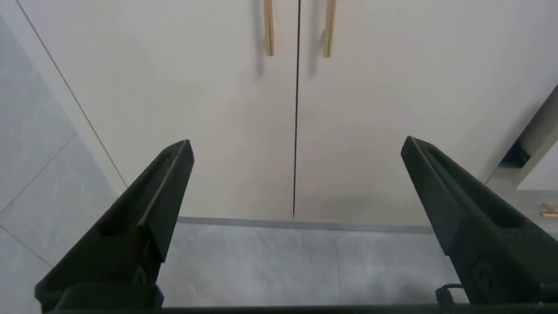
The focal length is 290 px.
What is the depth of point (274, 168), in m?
0.552
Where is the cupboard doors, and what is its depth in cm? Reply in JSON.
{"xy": [393, 131], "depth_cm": 47.5}
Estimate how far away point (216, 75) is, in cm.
42.9
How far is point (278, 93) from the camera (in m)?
0.442
